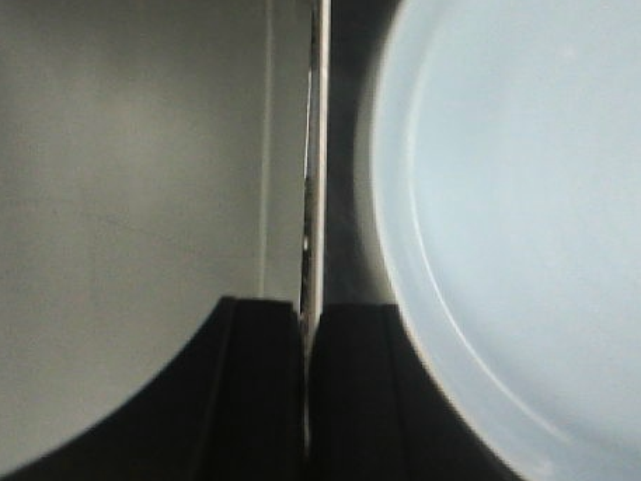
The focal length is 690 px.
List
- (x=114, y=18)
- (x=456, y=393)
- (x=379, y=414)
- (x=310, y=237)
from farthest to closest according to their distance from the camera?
(x=114, y=18) → (x=310, y=237) → (x=456, y=393) → (x=379, y=414)

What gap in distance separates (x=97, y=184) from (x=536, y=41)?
843 mm

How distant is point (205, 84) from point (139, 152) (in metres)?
0.13

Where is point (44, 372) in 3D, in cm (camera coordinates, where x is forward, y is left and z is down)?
(95.4, 37.8, 18.0)

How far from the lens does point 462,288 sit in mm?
193

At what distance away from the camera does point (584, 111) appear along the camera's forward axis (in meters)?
0.19

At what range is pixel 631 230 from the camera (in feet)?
0.62

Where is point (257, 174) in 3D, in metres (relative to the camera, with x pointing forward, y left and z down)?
(0.961, 0.088, -0.092)

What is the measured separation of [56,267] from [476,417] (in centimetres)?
86.5

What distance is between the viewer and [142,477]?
0.226 ft

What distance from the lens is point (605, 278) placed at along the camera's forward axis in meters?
0.19

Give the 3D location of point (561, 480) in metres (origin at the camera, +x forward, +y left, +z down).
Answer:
(0.186, -0.061, 0.061)

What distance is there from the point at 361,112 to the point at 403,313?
61mm

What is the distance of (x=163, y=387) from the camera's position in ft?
0.28

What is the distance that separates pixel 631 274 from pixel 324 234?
0.273ft

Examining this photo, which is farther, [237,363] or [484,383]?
[484,383]

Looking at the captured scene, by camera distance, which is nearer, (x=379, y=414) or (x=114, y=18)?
(x=379, y=414)

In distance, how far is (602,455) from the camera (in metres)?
0.19

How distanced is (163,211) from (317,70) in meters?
0.78

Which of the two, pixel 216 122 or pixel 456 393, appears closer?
pixel 456 393

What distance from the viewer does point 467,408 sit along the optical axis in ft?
0.60

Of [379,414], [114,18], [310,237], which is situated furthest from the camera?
[114,18]

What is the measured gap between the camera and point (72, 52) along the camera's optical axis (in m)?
0.94
